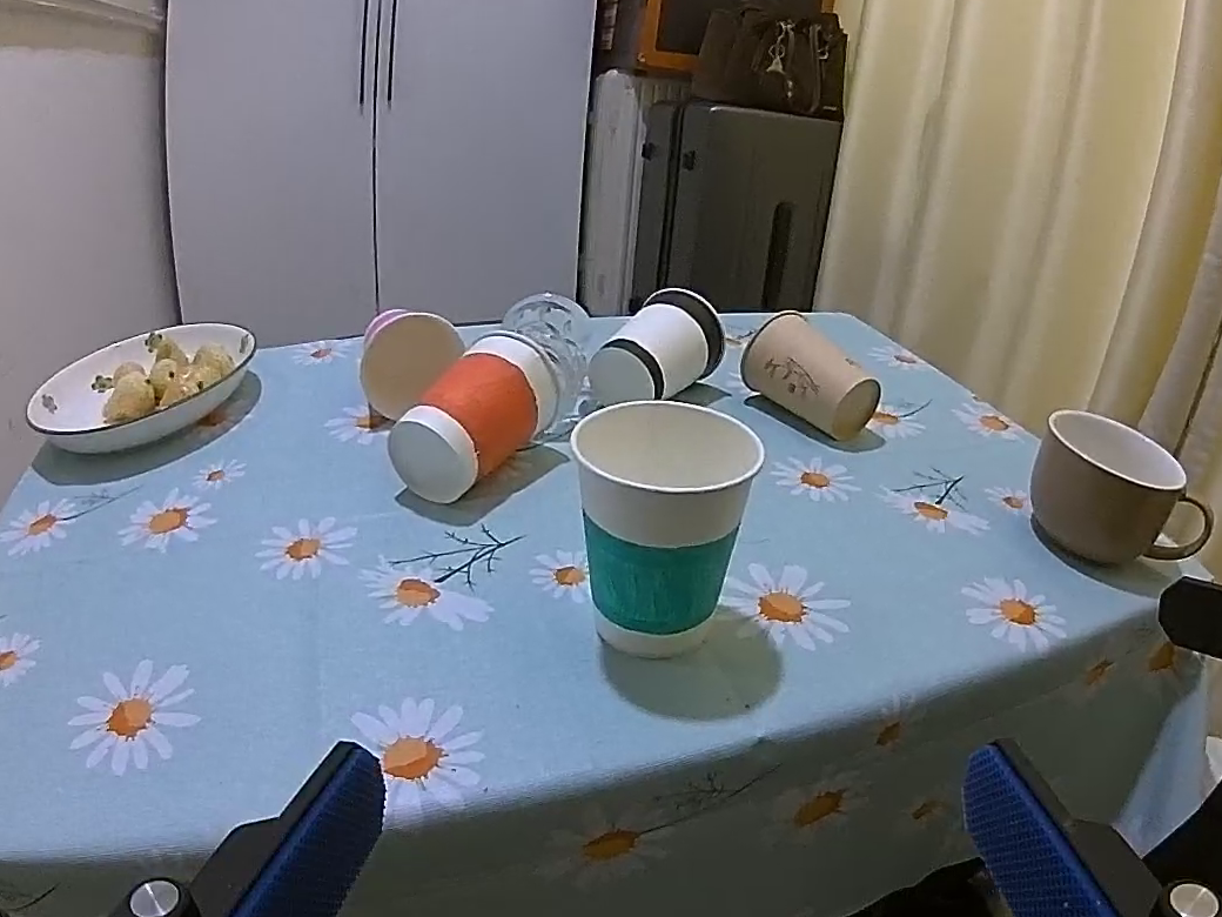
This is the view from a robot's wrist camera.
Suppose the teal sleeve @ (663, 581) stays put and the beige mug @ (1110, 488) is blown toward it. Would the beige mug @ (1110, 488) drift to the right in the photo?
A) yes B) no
B)
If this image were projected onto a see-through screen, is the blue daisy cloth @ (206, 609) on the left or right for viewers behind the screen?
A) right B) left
A)
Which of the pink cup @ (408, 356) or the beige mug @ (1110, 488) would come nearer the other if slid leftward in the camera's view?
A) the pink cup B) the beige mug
B)
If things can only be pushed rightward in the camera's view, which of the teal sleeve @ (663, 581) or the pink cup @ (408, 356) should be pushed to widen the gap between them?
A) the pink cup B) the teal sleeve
B)
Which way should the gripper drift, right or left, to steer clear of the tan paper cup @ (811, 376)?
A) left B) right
A)
